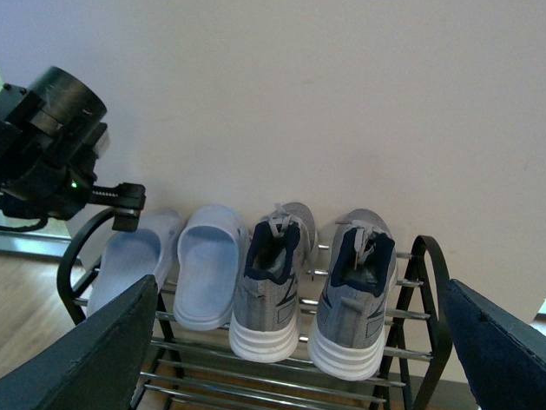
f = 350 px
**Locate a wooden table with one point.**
I'd need a view that shows the wooden table, and this one doesn't.

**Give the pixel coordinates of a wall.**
x=342, y=102

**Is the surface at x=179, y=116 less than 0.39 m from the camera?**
no

